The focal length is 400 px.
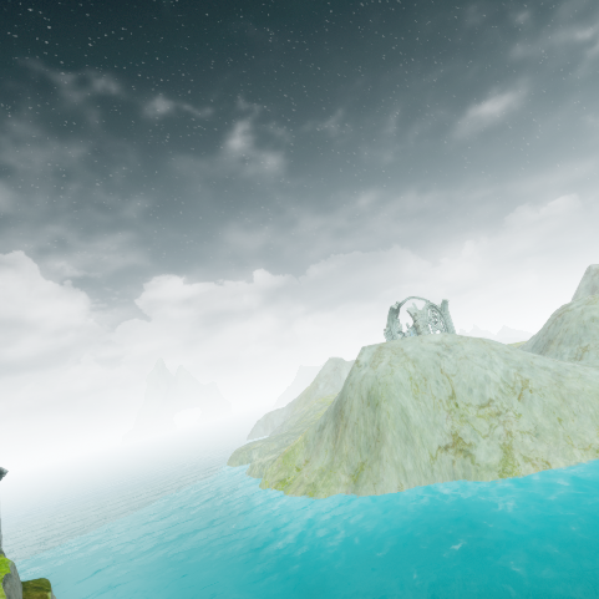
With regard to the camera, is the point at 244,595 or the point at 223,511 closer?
the point at 244,595

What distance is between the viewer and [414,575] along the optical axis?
1840 cm

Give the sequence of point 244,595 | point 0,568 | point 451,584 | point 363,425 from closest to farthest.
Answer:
point 0,568 < point 451,584 < point 244,595 < point 363,425

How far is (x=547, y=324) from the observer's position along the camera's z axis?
32.8 m

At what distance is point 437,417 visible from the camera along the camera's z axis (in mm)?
24564

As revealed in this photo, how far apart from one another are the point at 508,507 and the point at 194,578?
18.8 metres

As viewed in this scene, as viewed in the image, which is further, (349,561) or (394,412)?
(394,412)

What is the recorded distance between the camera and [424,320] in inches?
2127

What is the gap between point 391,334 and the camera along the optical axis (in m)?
58.5

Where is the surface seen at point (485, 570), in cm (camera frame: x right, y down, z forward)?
(796, 1169, 1724)

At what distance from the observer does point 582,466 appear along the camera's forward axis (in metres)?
19.7

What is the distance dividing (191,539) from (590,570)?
92.1 feet

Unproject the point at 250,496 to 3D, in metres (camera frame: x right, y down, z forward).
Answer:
(-4.60, 18.80, 38.08)

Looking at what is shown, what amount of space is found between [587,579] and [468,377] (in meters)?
11.4

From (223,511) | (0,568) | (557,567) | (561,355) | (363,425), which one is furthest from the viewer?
(223,511)

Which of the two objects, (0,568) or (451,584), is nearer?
(0,568)

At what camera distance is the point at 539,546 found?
56.8 feet

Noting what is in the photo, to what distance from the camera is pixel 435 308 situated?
5595 cm

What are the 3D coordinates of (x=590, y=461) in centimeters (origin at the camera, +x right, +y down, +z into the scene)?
(1440, 805, 1980)

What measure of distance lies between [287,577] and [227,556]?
23.8 feet

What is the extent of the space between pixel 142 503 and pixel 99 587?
194 ft

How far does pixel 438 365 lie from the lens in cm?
2634

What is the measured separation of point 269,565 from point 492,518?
12.8 meters
